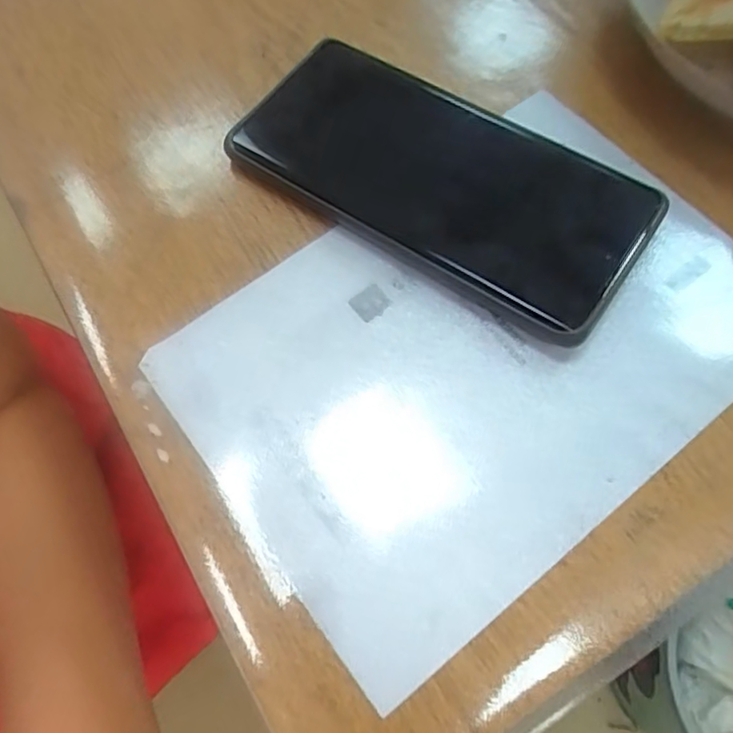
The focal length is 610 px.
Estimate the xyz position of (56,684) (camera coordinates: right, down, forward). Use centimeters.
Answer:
(-10.7, 10.9, 20.9)

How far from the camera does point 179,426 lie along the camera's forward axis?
0.704ft

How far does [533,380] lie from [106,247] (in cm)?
17.6

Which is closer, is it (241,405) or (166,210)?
(241,405)

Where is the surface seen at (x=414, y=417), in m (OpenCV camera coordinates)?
(0.018, 0.019, 0.222)

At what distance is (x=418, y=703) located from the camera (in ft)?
0.59

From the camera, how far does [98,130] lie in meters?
0.27

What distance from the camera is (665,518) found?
0.20 m

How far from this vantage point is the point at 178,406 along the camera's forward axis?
218 mm

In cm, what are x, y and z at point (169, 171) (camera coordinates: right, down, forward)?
(-8.5, -8.4, 26.1)

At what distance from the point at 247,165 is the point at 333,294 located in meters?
0.07

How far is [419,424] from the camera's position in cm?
22.2

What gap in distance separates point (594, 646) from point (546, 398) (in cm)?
8.2

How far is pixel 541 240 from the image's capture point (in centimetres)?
22.4

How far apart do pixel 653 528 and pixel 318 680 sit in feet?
0.38

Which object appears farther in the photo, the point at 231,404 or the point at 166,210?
the point at 166,210

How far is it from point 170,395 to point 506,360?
0.12m

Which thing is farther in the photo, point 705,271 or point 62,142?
point 62,142

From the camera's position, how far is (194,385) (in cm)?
22.2

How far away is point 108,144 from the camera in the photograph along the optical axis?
10.39 inches
